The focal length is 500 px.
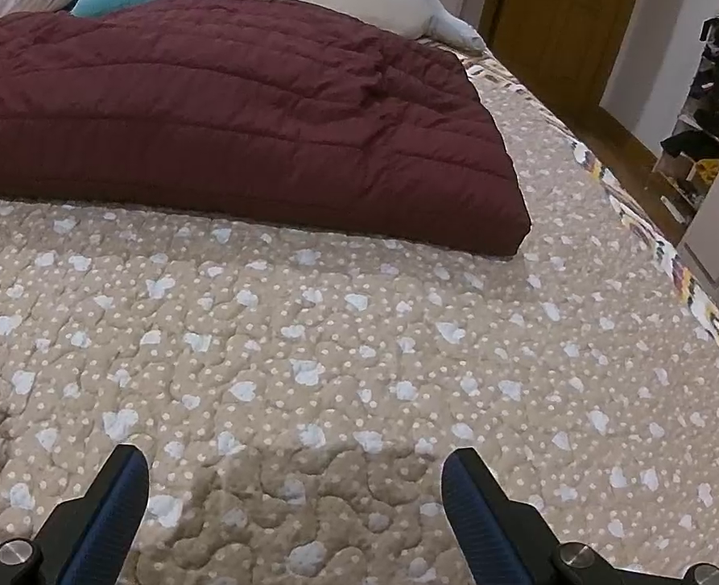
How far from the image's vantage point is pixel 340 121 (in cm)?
33.3

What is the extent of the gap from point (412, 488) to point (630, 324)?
234mm

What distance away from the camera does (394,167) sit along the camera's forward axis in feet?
1.06

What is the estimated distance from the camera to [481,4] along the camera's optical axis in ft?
8.11

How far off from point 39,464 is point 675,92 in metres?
3.10

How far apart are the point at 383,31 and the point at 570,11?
9.239ft

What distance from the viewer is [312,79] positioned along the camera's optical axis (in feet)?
1.13

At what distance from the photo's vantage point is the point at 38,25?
0.35m

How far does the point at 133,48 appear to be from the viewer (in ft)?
0.99

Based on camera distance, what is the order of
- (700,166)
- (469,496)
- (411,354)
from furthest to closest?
1. (700,166)
2. (411,354)
3. (469,496)

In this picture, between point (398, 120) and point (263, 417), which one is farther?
point (398, 120)

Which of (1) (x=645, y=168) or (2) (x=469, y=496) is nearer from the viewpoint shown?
(2) (x=469, y=496)

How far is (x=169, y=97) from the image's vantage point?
28.8 cm

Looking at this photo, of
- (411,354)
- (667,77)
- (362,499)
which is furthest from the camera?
(667,77)

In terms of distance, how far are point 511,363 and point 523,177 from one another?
27.4 cm

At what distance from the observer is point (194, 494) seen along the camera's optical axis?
0.592 ft

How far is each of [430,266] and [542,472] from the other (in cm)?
15.9

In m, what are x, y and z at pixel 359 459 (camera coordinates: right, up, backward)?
(0.001, -0.074, -0.213)

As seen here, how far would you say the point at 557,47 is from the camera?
2.65m

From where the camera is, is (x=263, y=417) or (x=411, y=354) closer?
(x=263, y=417)

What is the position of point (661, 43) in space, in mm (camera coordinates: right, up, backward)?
(1868, 1505, -2307)

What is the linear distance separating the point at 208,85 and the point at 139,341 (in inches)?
6.97

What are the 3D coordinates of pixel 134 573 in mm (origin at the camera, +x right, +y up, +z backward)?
(-84, -107, -153)
